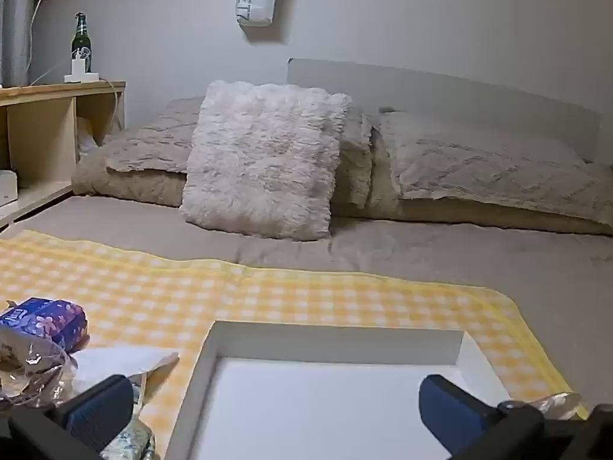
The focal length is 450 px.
Measure the width of the fluffy pillow at pixel [265, 146] from the image. I need it in centimetres.

I'd estimate 34.2cm.

The green bottle or the fluffy pillow at pixel [265, 146]: which one is farther away from the camera?

That would be the green bottle.

What's the camera's distance to the yellow checked cloth in centimetres?

Its depth is about 67.1cm.

